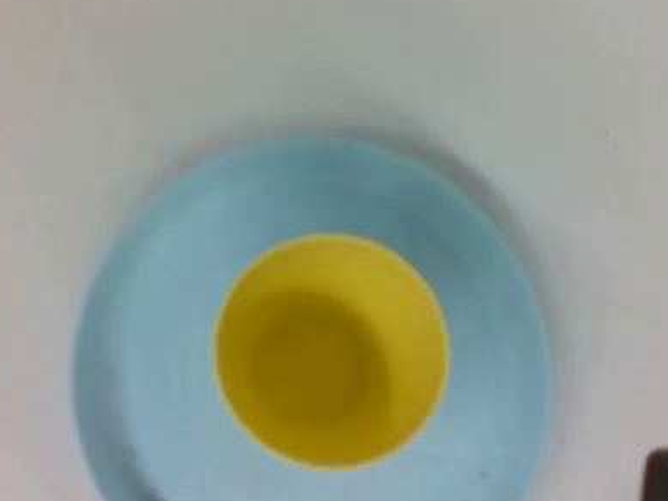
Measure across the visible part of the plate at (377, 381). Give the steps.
Actual size ≈ 18.2 cm
Edges: (75, 381), (549, 381)
Size in pixels = 549 - 75 = 474 px
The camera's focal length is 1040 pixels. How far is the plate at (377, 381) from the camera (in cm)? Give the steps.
Depth = focal length · actual size / size in pixels = 1040 · 18.2 / 474 = 39.9 cm
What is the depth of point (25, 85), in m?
0.41
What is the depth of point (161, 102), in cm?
41.4
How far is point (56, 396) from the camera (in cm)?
39.4
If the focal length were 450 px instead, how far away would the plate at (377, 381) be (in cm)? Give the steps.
Depth = focal length · actual size / size in pixels = 450 · 18.2 / 474 = 17.3 cm
